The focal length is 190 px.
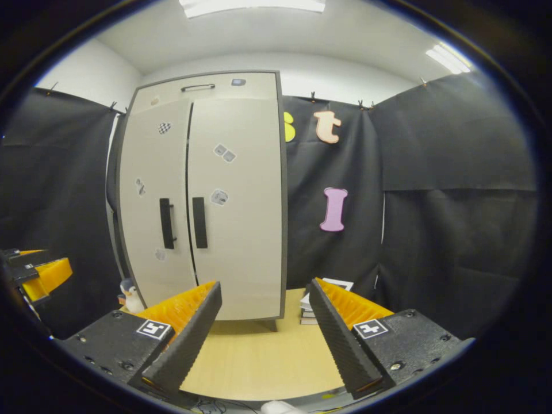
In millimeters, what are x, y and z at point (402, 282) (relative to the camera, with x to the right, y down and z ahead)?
(806, 523, 851)

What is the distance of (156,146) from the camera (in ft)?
1.40

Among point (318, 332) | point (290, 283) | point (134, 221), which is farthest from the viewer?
point (290, 283)

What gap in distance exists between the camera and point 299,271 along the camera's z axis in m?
1.07

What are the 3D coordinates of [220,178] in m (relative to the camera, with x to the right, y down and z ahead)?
(-0.141, -0.084, 0.452)

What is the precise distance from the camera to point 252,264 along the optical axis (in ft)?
1.64

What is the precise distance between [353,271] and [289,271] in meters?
0.46

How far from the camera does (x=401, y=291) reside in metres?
0.84

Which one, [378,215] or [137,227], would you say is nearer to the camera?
[137,227]

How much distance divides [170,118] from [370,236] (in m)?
1.27

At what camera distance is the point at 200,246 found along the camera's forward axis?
0.45m

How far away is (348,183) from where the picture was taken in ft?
3.64

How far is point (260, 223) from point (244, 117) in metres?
0.34

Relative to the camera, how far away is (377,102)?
3.933 feet

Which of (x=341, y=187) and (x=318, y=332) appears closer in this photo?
(x=318, y=332)

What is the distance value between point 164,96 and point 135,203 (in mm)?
434

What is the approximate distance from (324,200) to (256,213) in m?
0.70

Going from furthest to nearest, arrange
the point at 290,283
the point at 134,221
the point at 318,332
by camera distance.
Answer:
the point at 290,283 > the point at 318,332 > the point at 134,221

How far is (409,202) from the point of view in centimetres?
87.1

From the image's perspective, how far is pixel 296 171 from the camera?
3.582 feet

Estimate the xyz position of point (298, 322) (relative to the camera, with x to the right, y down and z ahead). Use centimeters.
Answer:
(10.8, 55.1, 62.6)

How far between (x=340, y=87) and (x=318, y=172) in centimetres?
96.7
